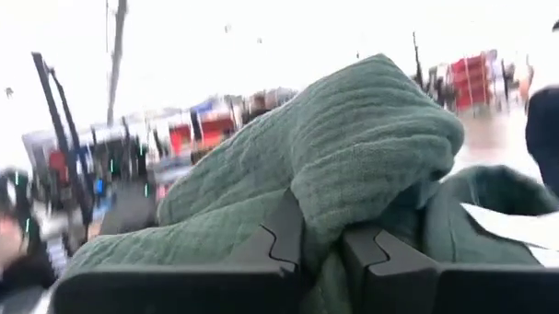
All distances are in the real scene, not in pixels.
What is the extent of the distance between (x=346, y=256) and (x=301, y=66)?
12.811 ft

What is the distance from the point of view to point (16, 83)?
9.877 ft

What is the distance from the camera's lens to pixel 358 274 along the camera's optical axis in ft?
0.208

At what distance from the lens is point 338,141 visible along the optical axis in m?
0.097

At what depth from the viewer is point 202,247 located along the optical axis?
9.5 centimetres

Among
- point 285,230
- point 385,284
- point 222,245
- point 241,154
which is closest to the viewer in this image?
point 385,284

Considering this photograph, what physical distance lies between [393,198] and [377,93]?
3.8 cm

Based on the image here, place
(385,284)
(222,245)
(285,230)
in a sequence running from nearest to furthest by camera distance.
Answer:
1. (385,284)
2. (285,230)
3. (222,245)

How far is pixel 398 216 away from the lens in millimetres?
91

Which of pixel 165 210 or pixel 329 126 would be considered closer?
pixel 329 126

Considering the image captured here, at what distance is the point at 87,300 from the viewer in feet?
0.114

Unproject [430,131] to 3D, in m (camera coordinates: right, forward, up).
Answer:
(0.048, 0.095, 0.008)

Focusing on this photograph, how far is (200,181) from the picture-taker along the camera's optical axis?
0.397 feet

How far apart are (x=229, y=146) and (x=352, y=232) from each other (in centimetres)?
6.4

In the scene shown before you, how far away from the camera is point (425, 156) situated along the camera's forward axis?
9.0 centimetres

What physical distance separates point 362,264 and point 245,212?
0.154 feet

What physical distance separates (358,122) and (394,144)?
0.050ft

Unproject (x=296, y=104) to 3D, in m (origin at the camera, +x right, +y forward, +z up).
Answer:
(0.006, 0.111, 0.019)

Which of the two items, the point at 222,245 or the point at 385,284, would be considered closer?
the point at 385,284

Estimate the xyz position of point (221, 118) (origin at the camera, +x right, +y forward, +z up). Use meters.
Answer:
(-0.707, 3.661, 0.471)

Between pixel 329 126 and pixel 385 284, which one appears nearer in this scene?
pixel 385 284

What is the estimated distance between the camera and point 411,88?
10.7cm
